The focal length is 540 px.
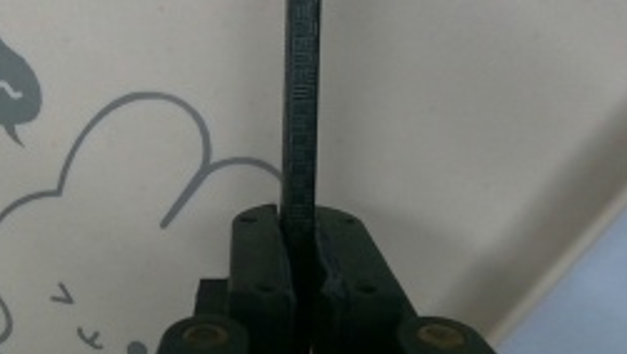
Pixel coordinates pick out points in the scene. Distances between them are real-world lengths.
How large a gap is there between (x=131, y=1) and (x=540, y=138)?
85 mm

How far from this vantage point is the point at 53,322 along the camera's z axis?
0.11m

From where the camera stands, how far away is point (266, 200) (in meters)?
0.11

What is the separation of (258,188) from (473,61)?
0.158 feet

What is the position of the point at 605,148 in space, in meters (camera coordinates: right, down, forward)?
(0.055, -0.005, 0.111)

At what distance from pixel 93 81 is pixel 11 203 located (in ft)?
0.10

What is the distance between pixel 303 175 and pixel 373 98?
3.2cm

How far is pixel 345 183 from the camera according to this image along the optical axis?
0.11 metres

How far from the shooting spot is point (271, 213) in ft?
0.31

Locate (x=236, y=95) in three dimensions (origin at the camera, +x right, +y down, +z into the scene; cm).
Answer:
(-1.6, -1.6, 10.9)

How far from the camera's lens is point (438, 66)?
4.35 inches

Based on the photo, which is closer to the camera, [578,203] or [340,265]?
[340,265]

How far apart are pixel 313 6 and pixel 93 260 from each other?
0.07 metres

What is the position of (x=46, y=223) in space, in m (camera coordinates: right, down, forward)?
(-0.057, 0.010, 0.109)

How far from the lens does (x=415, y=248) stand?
0.371 feet

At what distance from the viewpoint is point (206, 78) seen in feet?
0.36

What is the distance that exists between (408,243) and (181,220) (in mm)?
47

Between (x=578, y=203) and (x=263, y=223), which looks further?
(x=578, y=203)

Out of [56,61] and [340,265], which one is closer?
[340,265]

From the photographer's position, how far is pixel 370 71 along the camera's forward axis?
0.361ft

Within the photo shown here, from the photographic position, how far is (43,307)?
0.363 ft
